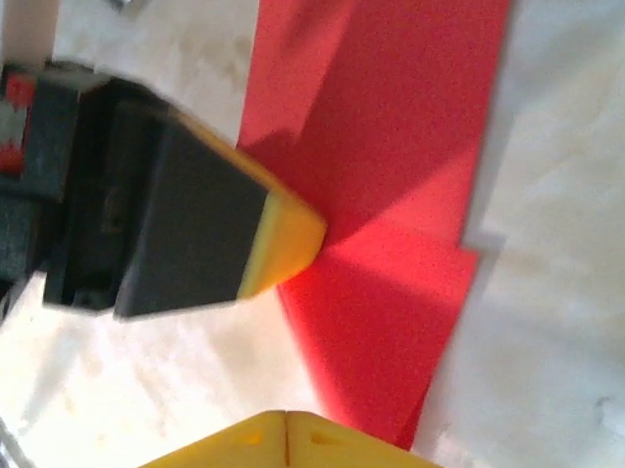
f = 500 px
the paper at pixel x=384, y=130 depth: 163 mm.
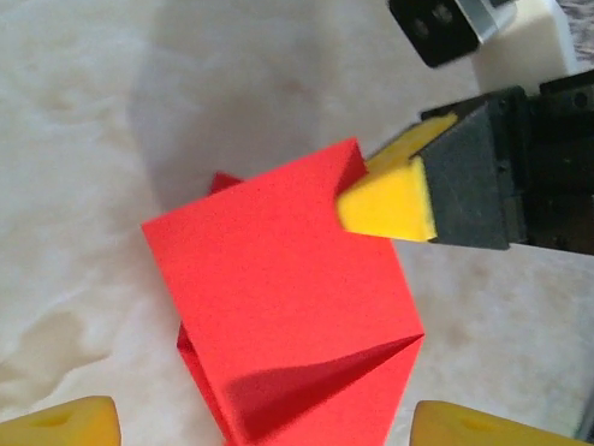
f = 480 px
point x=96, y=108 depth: 217 mm.
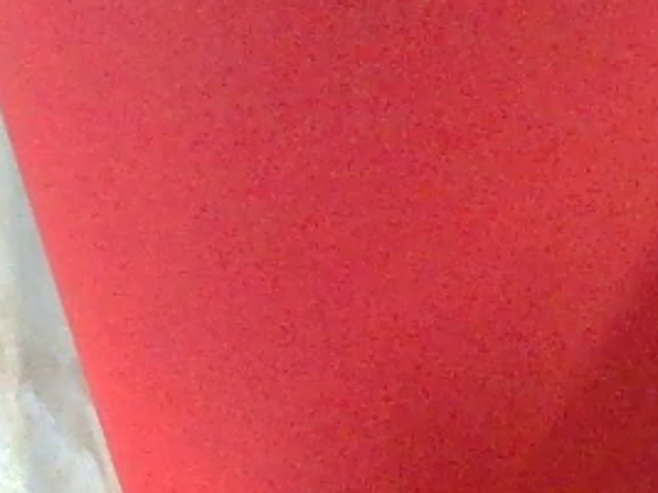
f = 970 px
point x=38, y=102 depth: 122 mm.
